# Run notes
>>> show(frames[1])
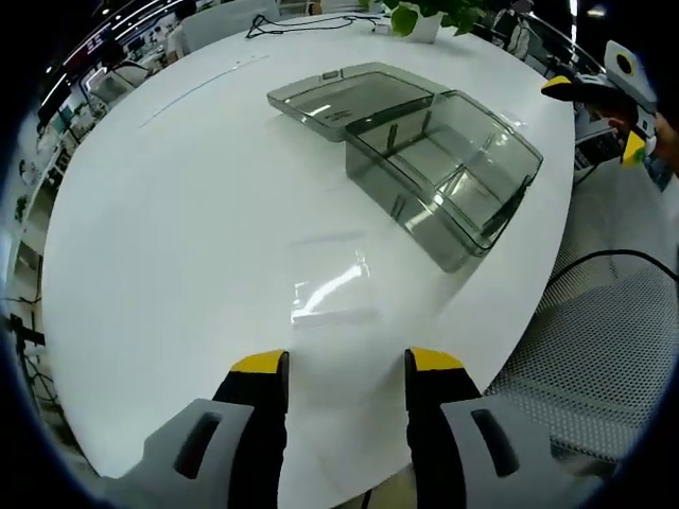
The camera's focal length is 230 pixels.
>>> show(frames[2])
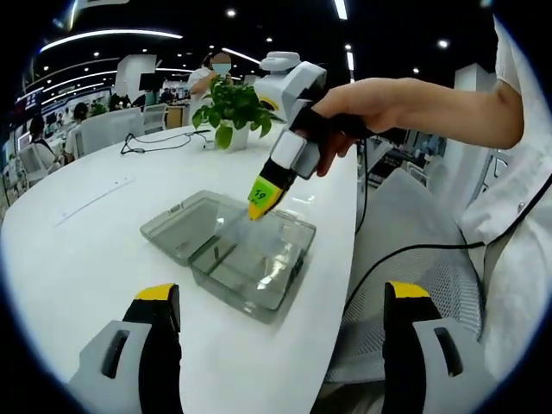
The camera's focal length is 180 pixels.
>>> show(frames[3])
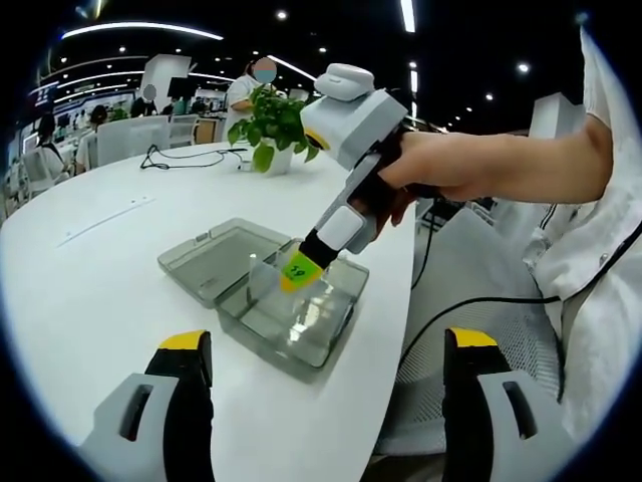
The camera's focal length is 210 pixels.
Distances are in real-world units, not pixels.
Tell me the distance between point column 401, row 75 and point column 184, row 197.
That's roughly 493.7 cm.
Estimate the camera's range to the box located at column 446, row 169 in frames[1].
The camera is 17.6 cm from the box located at column 446, row 169 in frames[1].
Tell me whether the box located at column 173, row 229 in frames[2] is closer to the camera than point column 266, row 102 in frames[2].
No.
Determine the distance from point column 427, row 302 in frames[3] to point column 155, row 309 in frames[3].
About 36.7 cm, straight-line.
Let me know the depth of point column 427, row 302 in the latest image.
Depth: 28.4 cm.
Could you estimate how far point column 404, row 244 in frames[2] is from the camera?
It's roughly 22.4 cm from the lens.
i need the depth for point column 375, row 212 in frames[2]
The depth is 35.9 cm.
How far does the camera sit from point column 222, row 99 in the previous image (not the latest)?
That's 57.5 cm.
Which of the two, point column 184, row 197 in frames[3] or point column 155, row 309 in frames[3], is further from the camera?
The farther one is point column 184, row 197 in frames[3].
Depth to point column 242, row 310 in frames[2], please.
18.9 cm from the camera.
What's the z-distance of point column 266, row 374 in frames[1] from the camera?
Around 8.0 cm.
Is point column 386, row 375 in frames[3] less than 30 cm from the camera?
Yes.
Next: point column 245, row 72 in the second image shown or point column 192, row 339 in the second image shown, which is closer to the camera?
point column 192, row 339 in the second image shown
